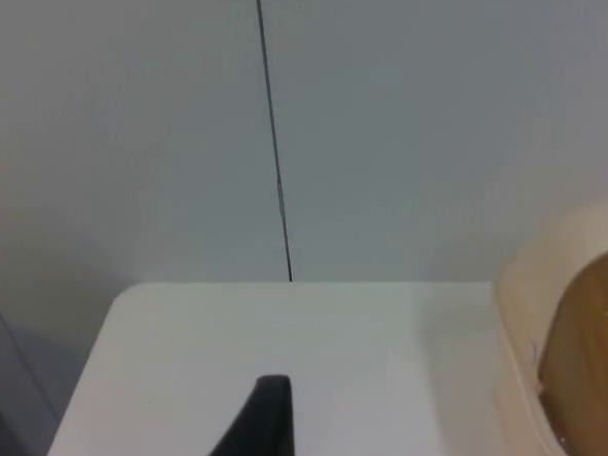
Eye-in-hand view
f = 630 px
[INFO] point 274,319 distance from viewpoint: 70.9 centimetres
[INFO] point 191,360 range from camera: 66.7 centimetres
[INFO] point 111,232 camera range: 72.2 centimetres
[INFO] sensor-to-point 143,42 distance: 57.1 centimetres
